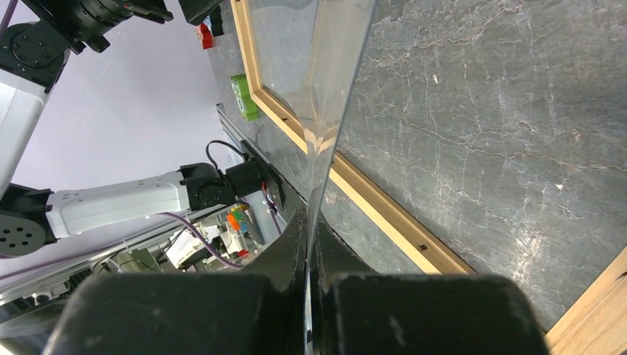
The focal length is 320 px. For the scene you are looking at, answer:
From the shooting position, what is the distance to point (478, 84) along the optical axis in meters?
0.153

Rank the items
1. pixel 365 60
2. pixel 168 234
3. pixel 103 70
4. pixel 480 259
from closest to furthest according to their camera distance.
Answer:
pixel 480 259 < pixel 365 60 < pixel 103 70 < pixel 168 234

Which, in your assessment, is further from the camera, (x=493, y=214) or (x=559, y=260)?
(x=493, y=214)

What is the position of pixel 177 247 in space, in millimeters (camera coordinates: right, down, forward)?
(-403, 206, 954)

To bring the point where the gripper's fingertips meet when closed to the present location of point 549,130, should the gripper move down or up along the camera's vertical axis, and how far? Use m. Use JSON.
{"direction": "up", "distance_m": 0.037}

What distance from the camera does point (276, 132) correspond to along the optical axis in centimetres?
46.2

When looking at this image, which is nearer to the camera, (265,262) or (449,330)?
(449,330)

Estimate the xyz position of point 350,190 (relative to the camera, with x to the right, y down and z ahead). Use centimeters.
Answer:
(3.5, 1.1, 28.9)

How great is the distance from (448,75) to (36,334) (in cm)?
112.7

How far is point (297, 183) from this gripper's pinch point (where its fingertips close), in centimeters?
31.8

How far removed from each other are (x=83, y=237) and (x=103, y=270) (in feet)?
0.363

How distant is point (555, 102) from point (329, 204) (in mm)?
278

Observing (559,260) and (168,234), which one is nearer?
(559,260)

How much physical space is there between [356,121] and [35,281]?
3.089 ft

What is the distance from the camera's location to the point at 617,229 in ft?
0.407

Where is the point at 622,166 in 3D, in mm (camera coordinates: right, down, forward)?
(113, -5, 115)

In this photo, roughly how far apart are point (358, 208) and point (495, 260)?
0.493ft

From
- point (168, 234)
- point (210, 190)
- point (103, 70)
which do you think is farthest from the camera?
point (168, 234)

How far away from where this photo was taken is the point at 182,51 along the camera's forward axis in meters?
0.747

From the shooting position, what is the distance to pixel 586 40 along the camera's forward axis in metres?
0.111

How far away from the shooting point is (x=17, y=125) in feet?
1.293

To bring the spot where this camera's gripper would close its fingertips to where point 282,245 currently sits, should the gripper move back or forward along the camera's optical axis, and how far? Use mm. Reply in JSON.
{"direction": "back", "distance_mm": 52}

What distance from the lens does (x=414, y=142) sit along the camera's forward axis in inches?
8.27

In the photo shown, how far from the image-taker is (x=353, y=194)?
288 mm

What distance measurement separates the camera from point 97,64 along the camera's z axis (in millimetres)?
679

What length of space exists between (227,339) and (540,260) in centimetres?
18.1

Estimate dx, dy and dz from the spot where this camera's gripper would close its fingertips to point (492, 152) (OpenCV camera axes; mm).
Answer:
(93, -30, 11)
